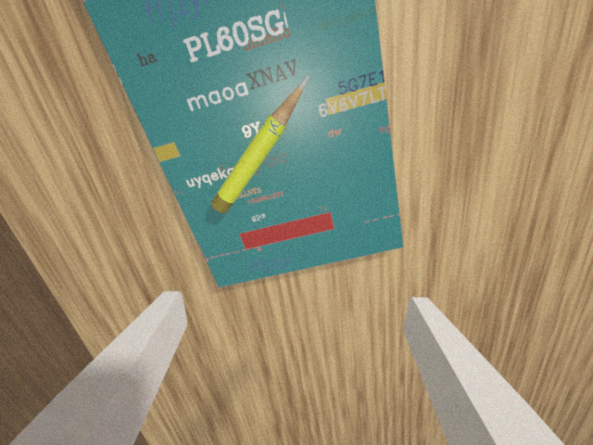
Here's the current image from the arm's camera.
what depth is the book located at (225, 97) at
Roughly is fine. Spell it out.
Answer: fifteen centimetres
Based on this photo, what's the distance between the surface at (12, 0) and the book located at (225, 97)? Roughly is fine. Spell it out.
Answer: twelve centimetres
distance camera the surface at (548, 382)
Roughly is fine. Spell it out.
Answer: twenty-seven centimetres
